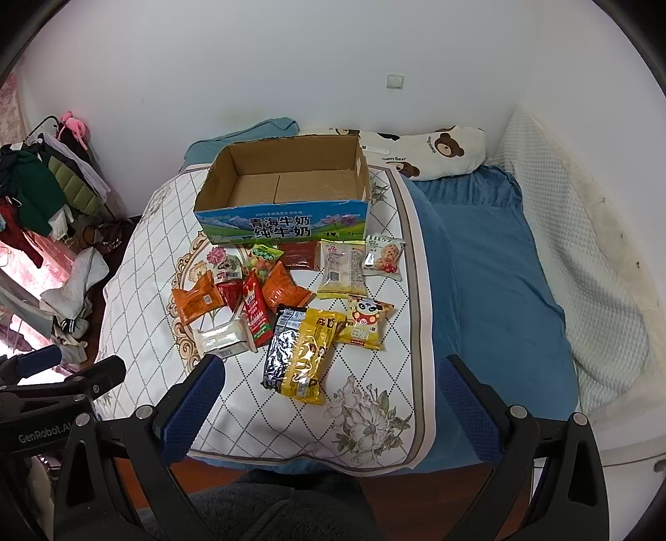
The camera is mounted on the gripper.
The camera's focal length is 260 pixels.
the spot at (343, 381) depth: 43.2 centimetres
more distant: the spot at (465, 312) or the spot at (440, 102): the spot at (440, 102)
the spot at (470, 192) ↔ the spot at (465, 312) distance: 69.5 centimetres
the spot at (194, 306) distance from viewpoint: 49.0 centimetres
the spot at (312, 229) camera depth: 50.2 centimetres
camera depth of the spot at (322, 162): 63.2 centimetres
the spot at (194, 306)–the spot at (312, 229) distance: 29.7 centimetres
